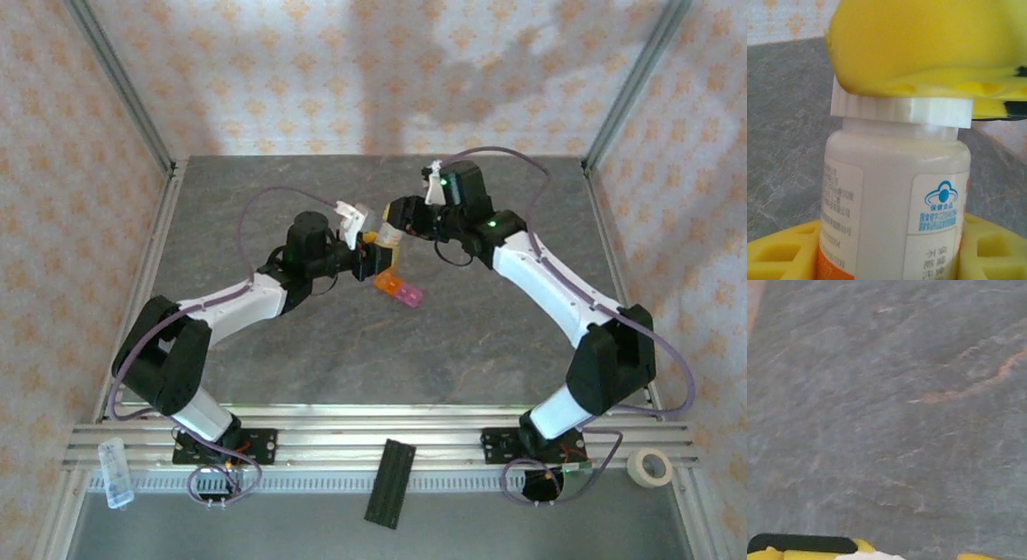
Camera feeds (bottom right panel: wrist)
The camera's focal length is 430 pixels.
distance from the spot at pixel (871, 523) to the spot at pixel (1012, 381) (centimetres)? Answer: About 18.6 centimetres.
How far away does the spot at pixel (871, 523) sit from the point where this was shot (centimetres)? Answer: The depth is 41.4 centimetres.
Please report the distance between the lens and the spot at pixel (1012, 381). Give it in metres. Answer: Around 0.352 metres.
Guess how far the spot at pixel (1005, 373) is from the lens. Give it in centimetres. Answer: Maybe 35.8 centimetres.
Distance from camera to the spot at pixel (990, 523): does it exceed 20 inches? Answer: No.
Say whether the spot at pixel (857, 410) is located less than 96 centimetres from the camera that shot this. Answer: Yes.
